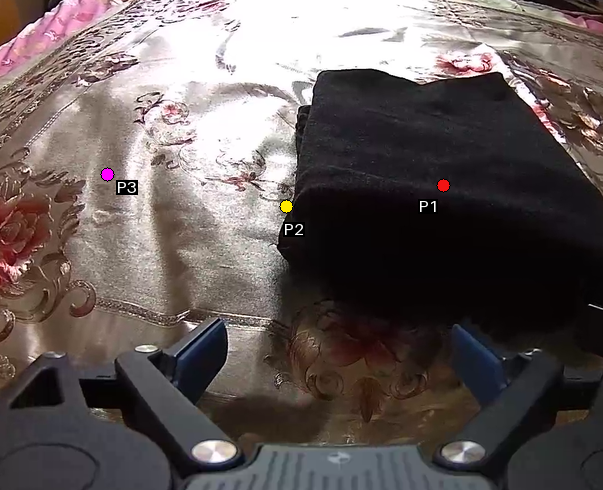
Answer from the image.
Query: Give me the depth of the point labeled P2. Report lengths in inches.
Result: 10.9
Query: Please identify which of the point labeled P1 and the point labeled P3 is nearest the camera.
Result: point labeled P1
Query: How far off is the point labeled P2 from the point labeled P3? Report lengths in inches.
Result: 5.4
